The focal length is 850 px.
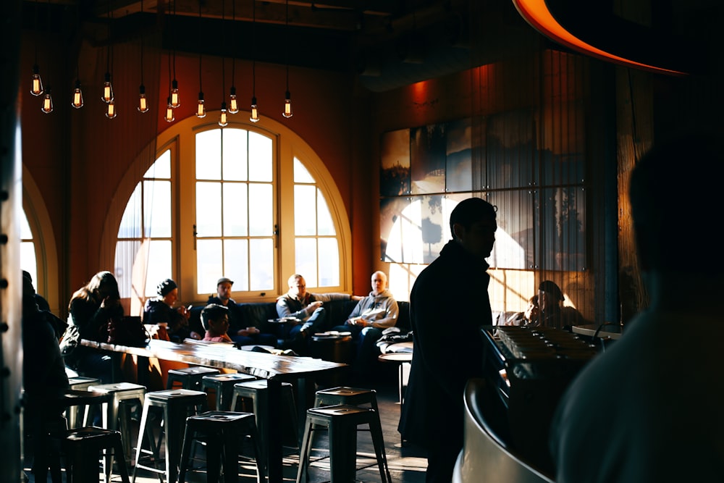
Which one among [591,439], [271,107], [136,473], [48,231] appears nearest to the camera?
[591,439]

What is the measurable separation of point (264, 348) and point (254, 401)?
2408mm

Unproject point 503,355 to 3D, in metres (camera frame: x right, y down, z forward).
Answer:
(0.39, 0.32, 2.34)

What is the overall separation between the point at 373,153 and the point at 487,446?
10475 mm

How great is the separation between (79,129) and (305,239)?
3.52 meters

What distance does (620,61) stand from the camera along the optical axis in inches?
192

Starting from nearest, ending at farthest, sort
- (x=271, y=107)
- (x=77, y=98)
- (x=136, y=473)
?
(x=136, y=473) → (x=77, y=98) → (x=271, y=107)

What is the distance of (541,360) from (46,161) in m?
8.92

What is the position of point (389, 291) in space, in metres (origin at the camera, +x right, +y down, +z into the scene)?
(0.35, 0.65, 11.05)

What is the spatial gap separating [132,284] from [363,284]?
400 centimetres

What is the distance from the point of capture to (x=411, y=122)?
1162 centimetres

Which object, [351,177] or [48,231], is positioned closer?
[48,231]

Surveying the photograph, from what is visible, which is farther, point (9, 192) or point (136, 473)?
point (136, 473)

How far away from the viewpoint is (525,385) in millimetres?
2029

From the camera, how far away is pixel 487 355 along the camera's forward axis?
2.80 metres

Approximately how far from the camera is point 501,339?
2.68m

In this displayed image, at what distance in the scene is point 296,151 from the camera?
11875mm

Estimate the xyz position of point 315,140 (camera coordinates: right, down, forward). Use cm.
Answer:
(-66, -143, 1205)

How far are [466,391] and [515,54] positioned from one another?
5918 millimetres

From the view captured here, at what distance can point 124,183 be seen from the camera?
9.74m

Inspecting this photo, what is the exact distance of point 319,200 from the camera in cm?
1216

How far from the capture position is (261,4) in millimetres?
10625
